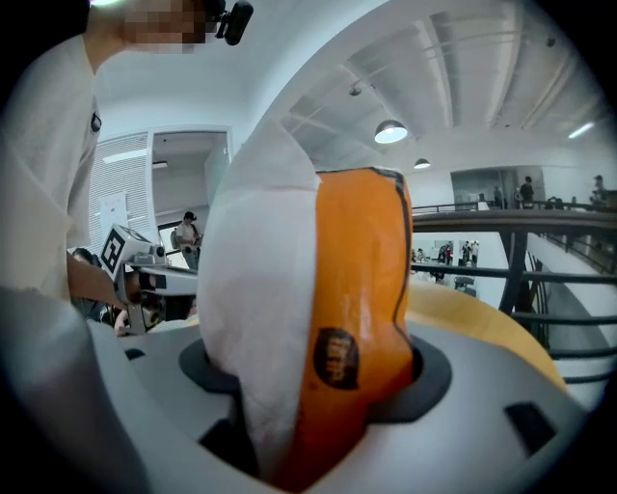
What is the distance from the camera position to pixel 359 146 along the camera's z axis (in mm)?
4029

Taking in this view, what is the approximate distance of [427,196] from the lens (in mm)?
4054

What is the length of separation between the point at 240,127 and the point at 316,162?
12.761ft

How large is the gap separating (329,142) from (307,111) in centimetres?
148.3

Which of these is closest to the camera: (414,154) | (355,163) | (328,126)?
(328,126)

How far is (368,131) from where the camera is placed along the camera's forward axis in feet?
10.786

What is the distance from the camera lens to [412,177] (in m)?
4.260

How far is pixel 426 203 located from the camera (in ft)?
13.544

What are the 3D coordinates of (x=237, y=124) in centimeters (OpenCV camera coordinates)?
(-86.2, -144.5, 134.4)

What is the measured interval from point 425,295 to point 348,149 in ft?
16.726

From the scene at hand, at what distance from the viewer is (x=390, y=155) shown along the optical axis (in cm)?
437.9

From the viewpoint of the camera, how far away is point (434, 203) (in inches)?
154.16

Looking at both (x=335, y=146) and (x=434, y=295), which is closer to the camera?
(x=434, y=295)

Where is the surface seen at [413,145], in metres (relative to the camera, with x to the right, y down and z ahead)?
(3.478, -3.352, 3.679)

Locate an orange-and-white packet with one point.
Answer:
(328, 261)

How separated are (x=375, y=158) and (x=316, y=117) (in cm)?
333.7

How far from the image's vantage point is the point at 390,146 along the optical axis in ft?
13.816

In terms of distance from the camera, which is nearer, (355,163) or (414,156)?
(414,156)
